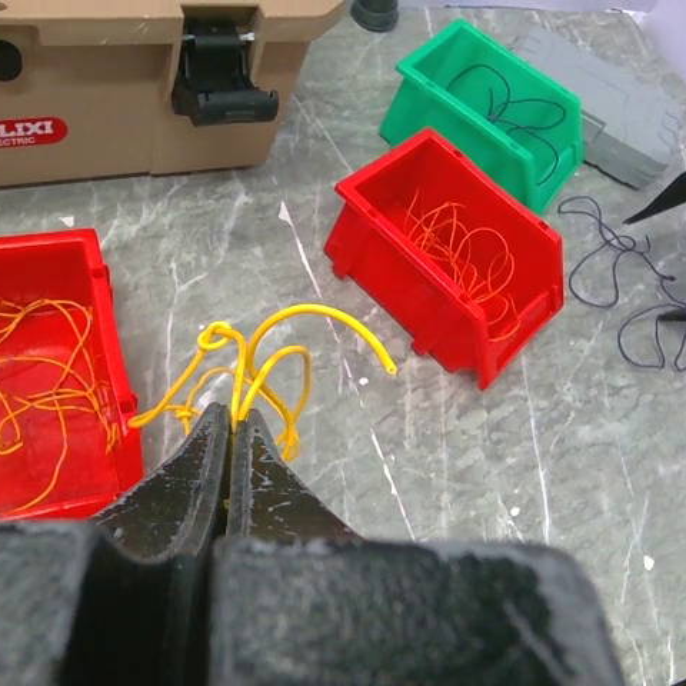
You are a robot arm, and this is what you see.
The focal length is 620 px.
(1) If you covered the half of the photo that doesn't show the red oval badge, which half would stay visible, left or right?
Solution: Left.
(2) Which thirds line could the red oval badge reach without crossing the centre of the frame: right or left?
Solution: Left.
